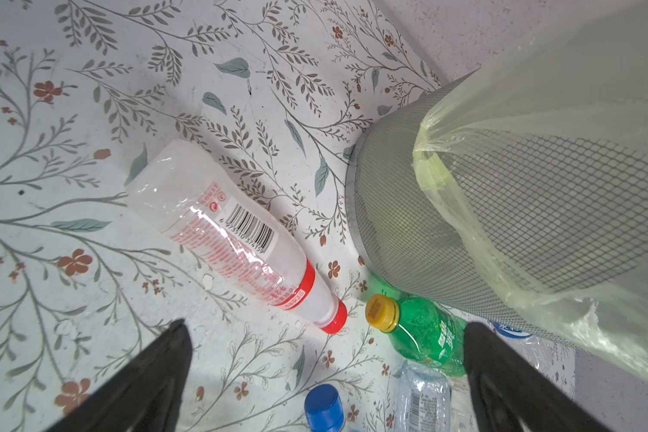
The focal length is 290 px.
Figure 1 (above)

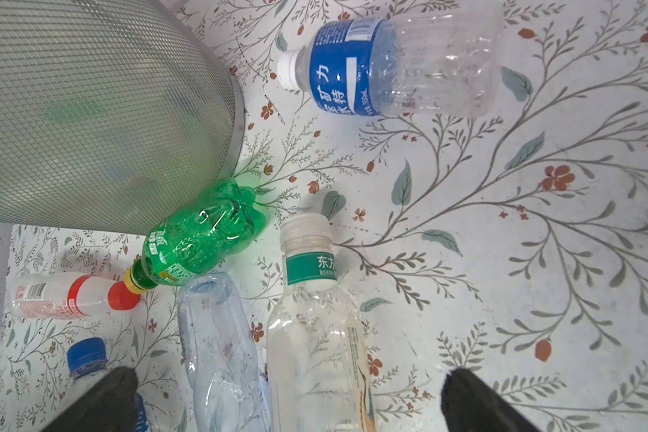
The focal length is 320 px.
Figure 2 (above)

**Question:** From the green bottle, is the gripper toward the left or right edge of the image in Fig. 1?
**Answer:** left

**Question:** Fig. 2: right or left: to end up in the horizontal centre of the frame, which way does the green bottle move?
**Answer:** right

